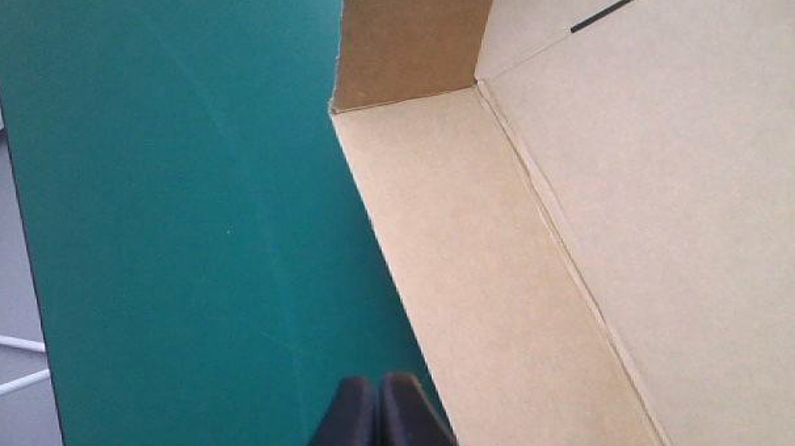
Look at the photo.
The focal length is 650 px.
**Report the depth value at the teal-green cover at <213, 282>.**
17.7 inches or so.

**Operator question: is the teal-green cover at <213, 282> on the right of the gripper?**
nope

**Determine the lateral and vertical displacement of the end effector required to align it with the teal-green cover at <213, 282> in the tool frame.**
Go 4.2 inches to the left and 4.2 inches down.

